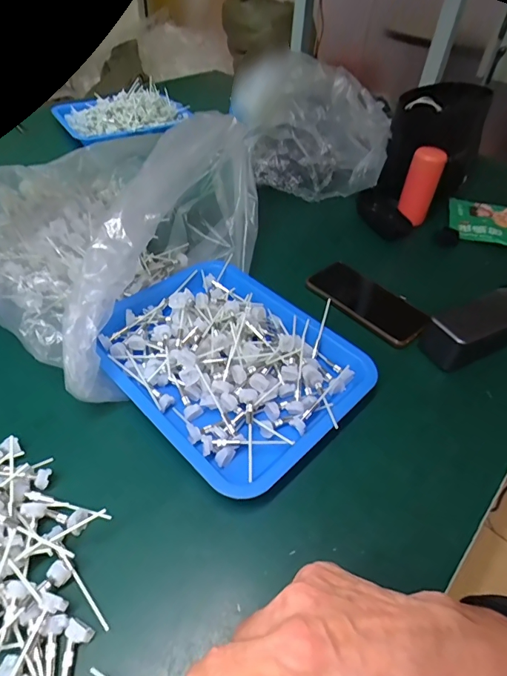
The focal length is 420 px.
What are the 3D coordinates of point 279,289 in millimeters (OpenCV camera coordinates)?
(50, -95, 815)

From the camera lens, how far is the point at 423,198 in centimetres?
67.3

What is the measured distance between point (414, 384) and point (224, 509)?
0.261 metres

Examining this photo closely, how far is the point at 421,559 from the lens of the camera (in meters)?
0.342

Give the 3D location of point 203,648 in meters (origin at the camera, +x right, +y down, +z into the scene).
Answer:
(-0.035, 0.220, 0.295)

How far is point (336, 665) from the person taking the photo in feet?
0.618

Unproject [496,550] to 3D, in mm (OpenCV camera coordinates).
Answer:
(666, 581, 1137)

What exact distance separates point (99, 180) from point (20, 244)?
14.6 cm

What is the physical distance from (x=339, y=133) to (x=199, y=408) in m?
0.606

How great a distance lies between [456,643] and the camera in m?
0.204

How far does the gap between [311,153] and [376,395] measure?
497 mm

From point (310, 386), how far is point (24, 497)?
286 mm

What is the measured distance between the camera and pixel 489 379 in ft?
1.570

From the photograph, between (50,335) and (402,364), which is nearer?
(50,335)

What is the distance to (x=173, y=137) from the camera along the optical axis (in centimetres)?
48.7

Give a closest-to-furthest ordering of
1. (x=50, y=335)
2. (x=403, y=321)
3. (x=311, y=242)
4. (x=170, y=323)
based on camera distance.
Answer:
(x=50, y=335)
(x=170, y=323)
(x=403, y=321)
(x=311, y=242)

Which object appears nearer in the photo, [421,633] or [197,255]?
[421,633]

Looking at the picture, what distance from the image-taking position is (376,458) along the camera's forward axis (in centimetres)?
41.4

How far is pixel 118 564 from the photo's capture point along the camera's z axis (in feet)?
1.087

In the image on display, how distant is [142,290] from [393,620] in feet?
1.442

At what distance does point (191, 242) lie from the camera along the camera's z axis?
1.962 ft

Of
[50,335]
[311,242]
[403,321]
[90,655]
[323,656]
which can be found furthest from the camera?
[311,242]
